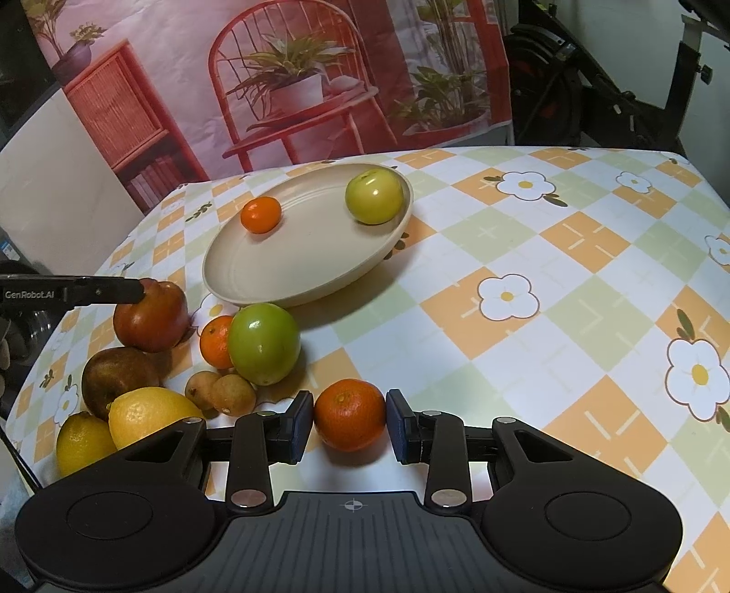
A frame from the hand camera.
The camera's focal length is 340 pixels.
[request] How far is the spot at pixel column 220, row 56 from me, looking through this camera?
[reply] 60.2 centimetres.
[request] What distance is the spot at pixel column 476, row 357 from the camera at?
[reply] 18.1 centimetres.
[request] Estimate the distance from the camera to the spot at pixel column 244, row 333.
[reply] 19.2 centimetres.
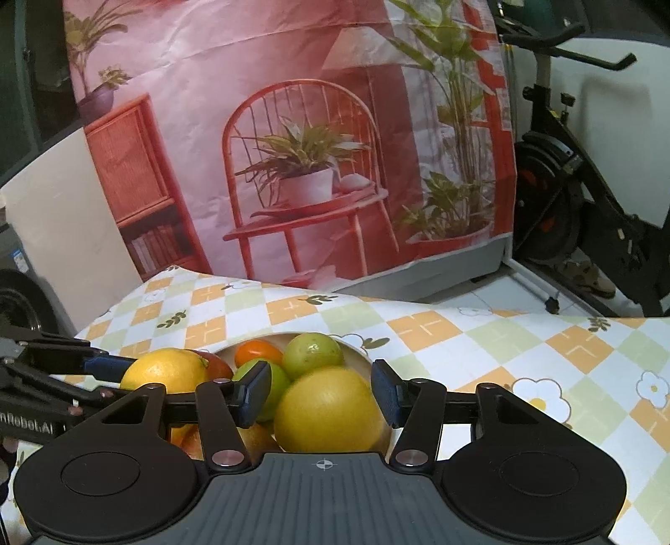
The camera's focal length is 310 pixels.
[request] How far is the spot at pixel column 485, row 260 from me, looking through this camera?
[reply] 104.8 centimetres.
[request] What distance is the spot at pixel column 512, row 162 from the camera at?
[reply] 84.2 centimetres.
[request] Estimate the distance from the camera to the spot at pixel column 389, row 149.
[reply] 77.4 centimetres.
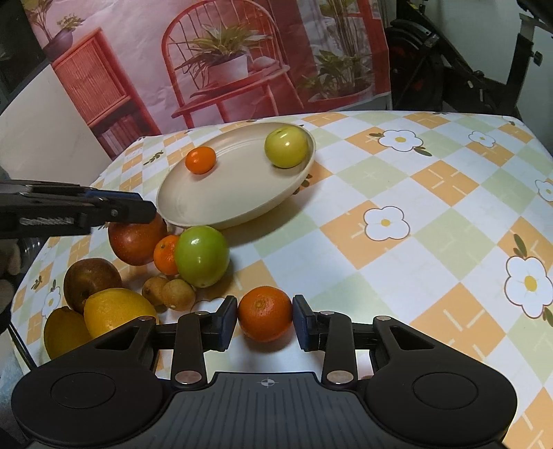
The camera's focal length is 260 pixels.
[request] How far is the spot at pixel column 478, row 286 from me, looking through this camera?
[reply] 13.5 centimetres.
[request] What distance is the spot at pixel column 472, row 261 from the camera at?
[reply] 14.8 centimetres.
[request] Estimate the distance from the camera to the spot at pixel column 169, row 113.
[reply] 77.8 centimetres.
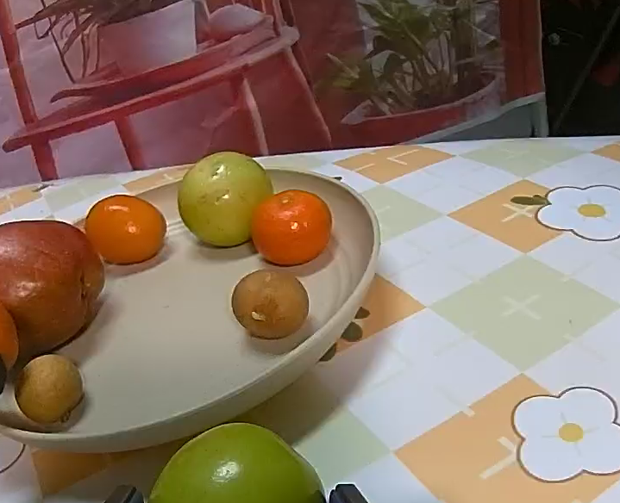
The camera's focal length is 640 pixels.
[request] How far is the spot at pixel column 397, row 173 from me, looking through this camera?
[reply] 37.4 centimetres.
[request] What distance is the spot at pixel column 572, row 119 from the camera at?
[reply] 127.9 centimetres.
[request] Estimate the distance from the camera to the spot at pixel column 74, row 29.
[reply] 81.2 centimetres.
